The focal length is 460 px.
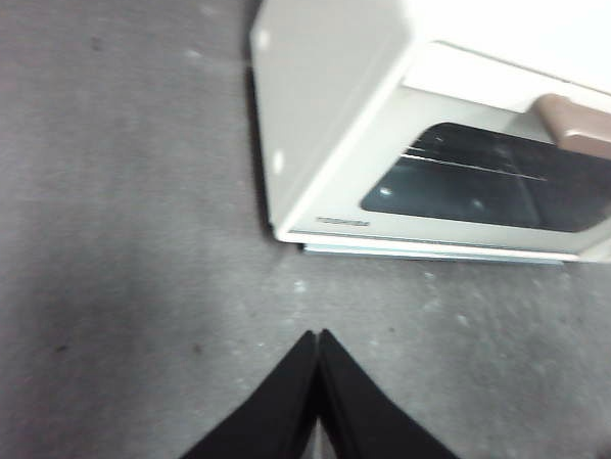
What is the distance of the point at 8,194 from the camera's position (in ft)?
0.98

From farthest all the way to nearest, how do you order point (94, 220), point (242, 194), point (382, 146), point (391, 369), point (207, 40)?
point (207, 40), point (242, 194), point (391, 369), point (94, 220), point (382, 146)

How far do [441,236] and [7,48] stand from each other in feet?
1.19

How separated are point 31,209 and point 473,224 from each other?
0.31 metres

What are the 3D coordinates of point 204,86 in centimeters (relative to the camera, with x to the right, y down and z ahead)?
(-8.9, -12.7, 41.5)

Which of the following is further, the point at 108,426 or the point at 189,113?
the point at 189,113

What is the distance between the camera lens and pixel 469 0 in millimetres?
201

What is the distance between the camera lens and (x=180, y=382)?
280 millimetres

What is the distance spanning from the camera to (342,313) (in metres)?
0.35

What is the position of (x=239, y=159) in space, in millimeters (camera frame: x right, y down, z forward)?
(-55, -58, 387)

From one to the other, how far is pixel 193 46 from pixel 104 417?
0.33 meters

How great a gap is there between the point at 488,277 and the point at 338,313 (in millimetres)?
169

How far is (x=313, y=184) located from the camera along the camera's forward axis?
26.9 cm

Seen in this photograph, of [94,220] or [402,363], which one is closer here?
[94,220]

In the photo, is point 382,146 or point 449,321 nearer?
point 382,146

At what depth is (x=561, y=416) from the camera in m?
0.38

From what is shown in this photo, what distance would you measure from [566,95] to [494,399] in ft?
0.78

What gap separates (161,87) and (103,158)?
0.304ft

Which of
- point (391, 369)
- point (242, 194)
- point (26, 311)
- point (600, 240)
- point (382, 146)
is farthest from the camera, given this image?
point (600, 240)

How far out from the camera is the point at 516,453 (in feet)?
1.12

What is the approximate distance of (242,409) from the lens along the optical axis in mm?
85

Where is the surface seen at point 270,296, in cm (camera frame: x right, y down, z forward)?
(-2.5, 4.8, 33.2)

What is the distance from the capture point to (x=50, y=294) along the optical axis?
10.94 inches
